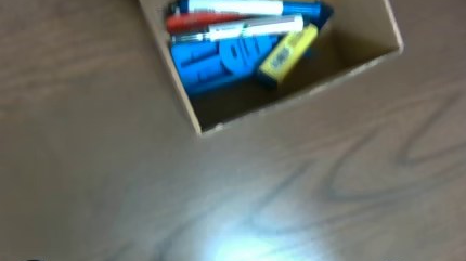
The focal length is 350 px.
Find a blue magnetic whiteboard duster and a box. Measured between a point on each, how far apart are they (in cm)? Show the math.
Blue magnetic whiteboard duster: at (218, 63), depth ≈ 36.0 cm
Box: at (360, 40), depth ≈ 34.8 cm
Difference in the image plane ≈ 14.2 cm
Depth difference = 36.0 - 34.8 = 1.2 cm
Total distance = √(difference in the image plane² + depth difference²) = √(14.2² + 1.2²) = 14.3 cm
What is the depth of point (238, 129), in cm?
39.0
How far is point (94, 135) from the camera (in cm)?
37.7
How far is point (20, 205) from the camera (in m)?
0.376
